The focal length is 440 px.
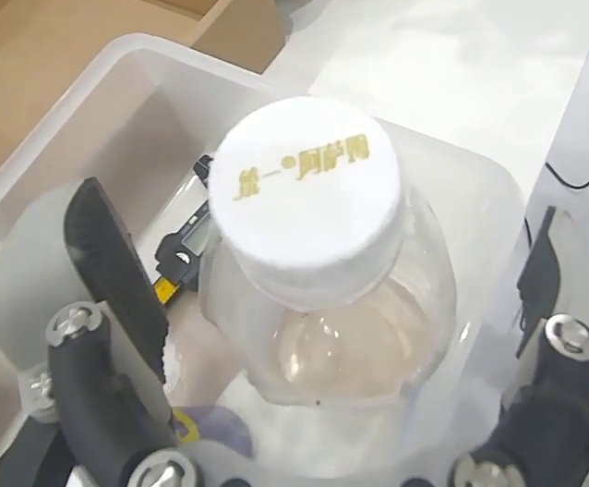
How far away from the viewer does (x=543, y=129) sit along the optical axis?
253mm

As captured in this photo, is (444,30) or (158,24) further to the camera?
(158,24)

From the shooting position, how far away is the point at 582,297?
0.301 feet

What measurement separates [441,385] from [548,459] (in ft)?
0.23

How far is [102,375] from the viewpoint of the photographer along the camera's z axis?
8.4 centimetres

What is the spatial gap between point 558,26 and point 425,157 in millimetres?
203

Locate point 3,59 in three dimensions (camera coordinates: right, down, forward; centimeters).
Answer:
(-25.1, -15.6, 37.0)

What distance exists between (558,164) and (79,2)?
0.99 metres

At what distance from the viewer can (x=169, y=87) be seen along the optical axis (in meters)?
0.23

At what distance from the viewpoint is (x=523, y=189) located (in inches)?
9.59

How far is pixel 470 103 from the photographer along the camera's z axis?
27.0 centimetres

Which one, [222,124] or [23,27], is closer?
[222,124]

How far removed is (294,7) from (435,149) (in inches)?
8.85

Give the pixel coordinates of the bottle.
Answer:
(337, 326)

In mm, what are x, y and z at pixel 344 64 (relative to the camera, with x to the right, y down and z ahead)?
(36, -127, 300)

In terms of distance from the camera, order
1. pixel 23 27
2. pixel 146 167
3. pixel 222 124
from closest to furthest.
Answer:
1. pixel 222 124
2. pixel 146 167
3. pixel 23 27

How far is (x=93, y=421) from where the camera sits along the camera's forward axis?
7.8 cm

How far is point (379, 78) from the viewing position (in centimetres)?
29.0
